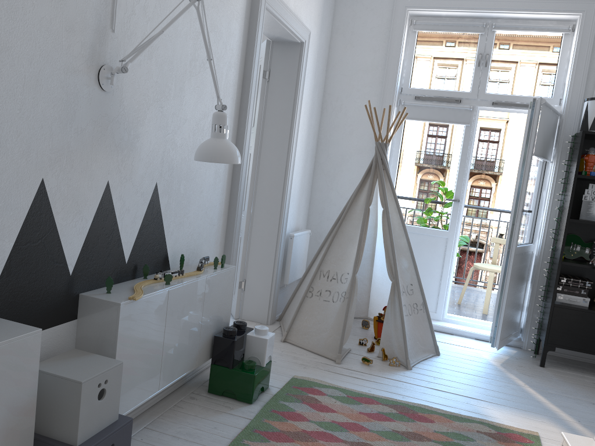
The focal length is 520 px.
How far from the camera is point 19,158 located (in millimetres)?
1516

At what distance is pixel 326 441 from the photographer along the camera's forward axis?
2257 mm

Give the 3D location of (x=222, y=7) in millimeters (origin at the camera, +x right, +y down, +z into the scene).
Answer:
(-370, -1078, 2530)

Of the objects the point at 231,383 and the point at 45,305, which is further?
the point at 231,383

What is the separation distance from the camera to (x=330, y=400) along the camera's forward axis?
2665 mm

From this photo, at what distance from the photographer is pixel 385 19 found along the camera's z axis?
424 centimetres

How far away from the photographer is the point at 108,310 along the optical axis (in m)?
1.82

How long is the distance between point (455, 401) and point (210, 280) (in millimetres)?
1540

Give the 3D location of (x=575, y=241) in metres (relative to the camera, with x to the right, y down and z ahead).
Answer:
(2.06, 0.11, 3.82)

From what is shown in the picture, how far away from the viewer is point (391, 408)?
105 inches

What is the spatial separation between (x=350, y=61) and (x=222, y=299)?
260 cm

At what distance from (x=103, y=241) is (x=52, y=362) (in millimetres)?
476

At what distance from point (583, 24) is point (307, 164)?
2.30 meters

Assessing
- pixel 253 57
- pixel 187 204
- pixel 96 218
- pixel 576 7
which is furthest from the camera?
pixel 576 7

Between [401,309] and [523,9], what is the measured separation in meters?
2.47

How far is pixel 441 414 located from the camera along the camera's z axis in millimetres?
2675

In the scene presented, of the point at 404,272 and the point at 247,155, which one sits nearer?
the point at 247,155

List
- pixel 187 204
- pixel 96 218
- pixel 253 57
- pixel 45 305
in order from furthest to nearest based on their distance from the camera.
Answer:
1. pixel 253 57
2. pixel 187 204
3. pixel 96 218
4. pixel 45 305

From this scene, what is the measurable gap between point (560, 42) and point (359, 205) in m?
2.07

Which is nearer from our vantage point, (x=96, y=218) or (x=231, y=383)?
(x=96, y=218)

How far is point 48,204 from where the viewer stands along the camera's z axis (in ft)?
5.42

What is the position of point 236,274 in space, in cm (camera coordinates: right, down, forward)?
(-47, 37, 397)

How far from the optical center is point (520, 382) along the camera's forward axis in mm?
3298
